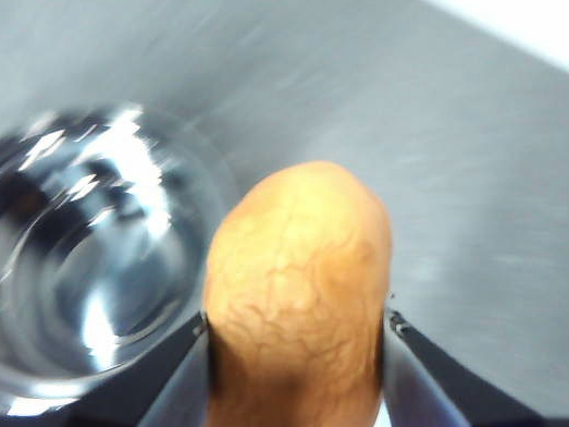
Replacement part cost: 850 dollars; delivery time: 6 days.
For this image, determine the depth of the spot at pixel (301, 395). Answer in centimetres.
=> 10.7
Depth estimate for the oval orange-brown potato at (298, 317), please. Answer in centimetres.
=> 10.7
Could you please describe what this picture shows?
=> The picture shows a rounded orange-brown object, resembling a potato, between the dark fingers of a gripper, with a shiny metal bowl on a grey surface to the left.
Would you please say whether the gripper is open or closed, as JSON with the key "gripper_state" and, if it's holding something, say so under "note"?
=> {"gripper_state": "open", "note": "The fingers are apart, with a rounded object between them."}
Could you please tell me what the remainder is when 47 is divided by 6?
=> The remainder is 5, since 6 times 7 is 42.
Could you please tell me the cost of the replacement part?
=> It's 850 dollars.
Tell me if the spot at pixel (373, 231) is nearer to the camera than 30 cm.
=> Yes
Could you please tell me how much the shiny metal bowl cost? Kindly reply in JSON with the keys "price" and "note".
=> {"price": null, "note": "Sorry, the price can't be determined from the photo."}
